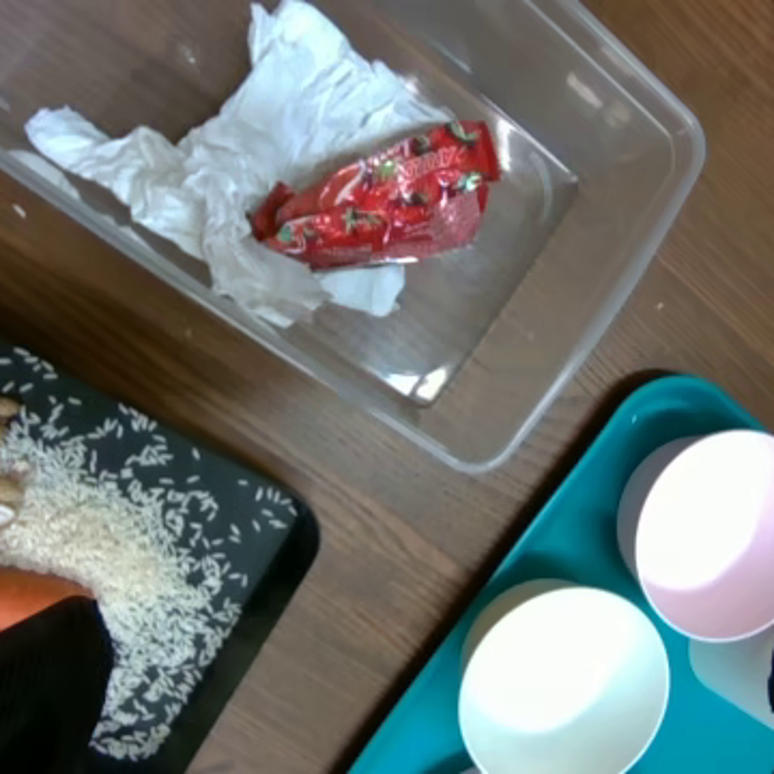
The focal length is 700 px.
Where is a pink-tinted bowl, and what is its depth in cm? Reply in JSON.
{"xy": [729, 525], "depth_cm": 42.8}
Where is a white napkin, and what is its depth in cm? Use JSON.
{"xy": [323, 104], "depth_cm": 33.0}
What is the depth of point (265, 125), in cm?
32.6
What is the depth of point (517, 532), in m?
0.409
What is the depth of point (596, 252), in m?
0.402
